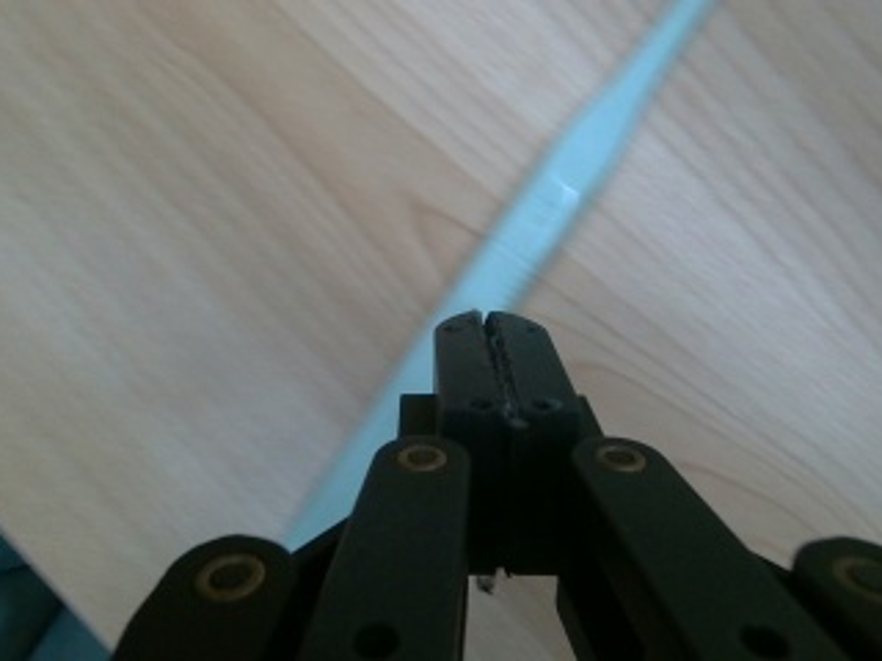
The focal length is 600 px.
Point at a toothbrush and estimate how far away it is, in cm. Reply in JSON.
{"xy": [544, 224], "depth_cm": 12.4}
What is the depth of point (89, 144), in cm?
13.5
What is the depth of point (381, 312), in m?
0.129
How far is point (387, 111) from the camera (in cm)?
12.7
